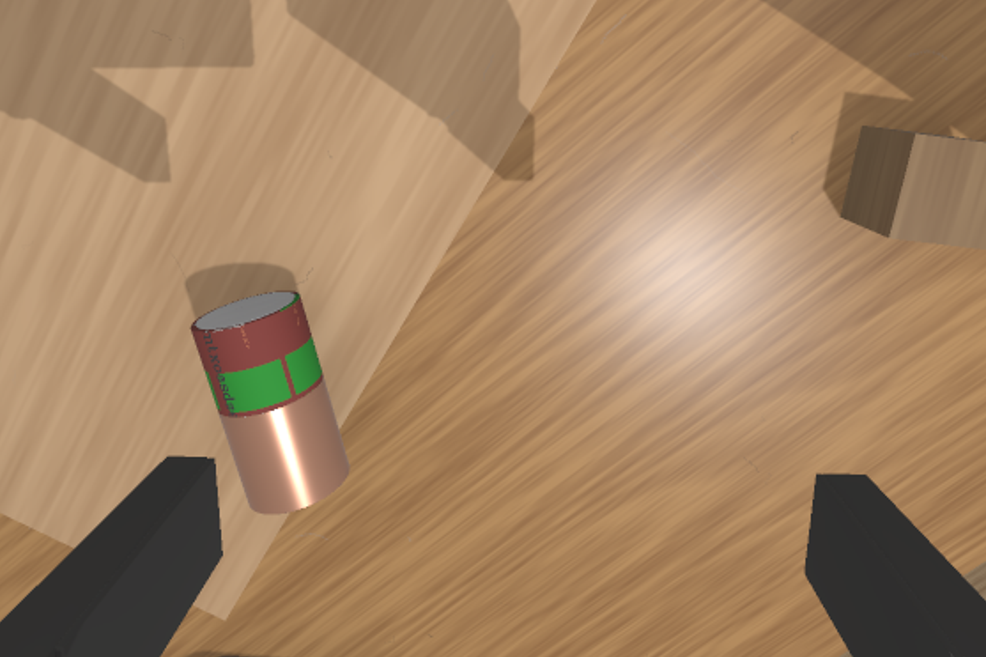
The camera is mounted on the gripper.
For the fingers to line up with the cube, the hand should shift 114 mm to the right.
Measured left/right from the fingertips, the battery sits 70 mm to the left.
Viewed through the wrist-mounted camera, the cube is displaced vertically from the gripper's boresight by 37 mm up.
